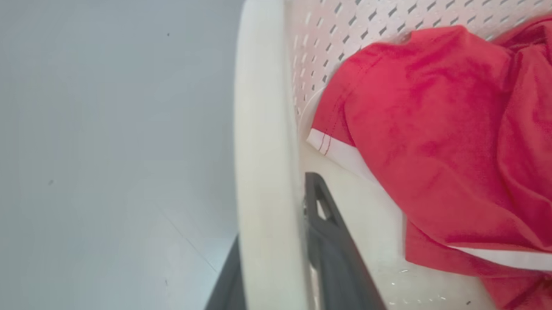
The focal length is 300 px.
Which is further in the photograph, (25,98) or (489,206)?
(25,98)

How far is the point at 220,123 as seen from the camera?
22.9 centimetres

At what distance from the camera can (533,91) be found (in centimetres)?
16.7

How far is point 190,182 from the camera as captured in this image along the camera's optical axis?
0.732 feet

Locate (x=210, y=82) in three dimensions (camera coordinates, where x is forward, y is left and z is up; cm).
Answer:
(23.3, 5.0, 5.5)

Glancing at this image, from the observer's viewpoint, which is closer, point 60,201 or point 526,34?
point 526,34

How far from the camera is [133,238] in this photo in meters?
0.22

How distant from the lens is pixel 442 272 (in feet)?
0.65

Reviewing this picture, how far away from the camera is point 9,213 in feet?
0.71

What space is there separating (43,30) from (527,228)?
35.9cm

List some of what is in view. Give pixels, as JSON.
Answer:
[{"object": "handle", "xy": [263, 140]}]

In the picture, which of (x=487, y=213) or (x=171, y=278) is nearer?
(x=487, y=213)

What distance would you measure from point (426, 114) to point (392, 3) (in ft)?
0.24

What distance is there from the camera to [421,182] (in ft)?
0.63

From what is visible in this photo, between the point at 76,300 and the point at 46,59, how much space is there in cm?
17.7

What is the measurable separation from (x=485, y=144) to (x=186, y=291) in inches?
8.91

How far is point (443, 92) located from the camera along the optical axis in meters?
0.19

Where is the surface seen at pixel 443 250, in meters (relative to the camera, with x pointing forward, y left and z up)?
(0.189, -0.111, -0.064)
